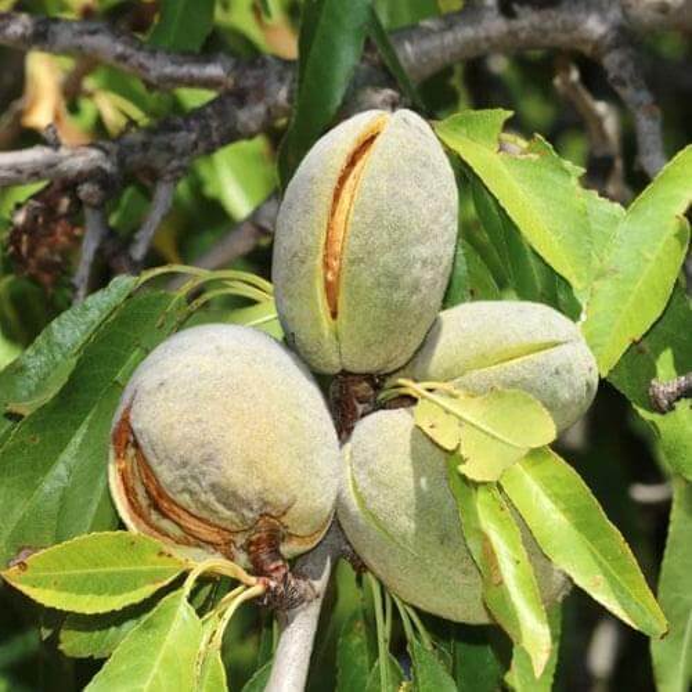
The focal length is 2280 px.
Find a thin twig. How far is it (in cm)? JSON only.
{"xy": [595, 132], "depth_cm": 51.4}
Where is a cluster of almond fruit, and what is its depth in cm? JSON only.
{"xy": [338, 317], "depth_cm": 34.6}
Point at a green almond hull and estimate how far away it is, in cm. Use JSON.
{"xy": [372, 247], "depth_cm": 34.0}
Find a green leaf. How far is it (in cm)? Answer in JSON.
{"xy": [503, 566], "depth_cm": 32.5}
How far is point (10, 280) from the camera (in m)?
0.465
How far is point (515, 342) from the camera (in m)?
0.343
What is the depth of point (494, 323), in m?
0.346
